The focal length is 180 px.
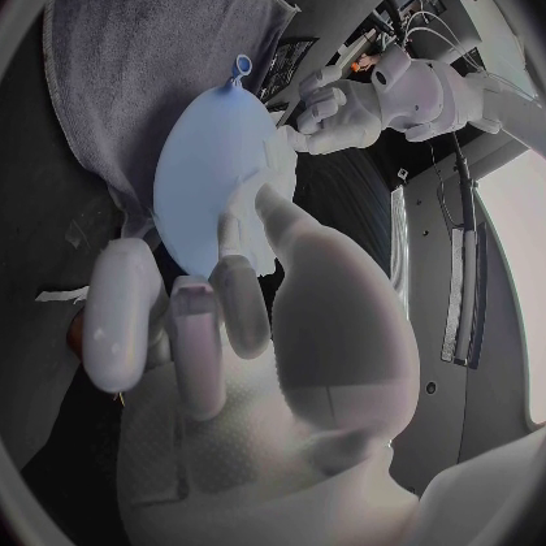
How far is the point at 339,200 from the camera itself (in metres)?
1.342

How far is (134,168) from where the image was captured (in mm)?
130

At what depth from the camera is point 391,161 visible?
6.581ft

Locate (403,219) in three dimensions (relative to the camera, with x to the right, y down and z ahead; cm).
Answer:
(172.1, -54.1, 188.9)

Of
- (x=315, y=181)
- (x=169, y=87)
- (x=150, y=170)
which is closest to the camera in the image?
(x=169, y=87)

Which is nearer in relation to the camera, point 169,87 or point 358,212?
point 169,87

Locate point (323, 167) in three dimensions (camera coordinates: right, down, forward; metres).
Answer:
(0.412, -0.685, 1.289)

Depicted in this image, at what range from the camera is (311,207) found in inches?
44.15

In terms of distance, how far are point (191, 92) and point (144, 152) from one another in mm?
70

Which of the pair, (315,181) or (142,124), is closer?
(142,124)

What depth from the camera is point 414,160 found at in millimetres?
1832

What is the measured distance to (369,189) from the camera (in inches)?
69.37

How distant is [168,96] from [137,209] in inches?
4.07

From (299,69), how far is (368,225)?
1541 mm

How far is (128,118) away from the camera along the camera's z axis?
0.293 ft

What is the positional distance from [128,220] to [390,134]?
2.812 m

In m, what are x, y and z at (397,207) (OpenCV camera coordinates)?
(1.773, -0.721, 2.063)

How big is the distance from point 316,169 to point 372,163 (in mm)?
1419

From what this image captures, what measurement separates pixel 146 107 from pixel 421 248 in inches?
87.27

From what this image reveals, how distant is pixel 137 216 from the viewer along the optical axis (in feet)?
0.542

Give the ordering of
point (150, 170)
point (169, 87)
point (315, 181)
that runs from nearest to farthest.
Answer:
point (169, 87) < point (150, 170) < point (315, 181)

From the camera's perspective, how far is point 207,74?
5.05 inches
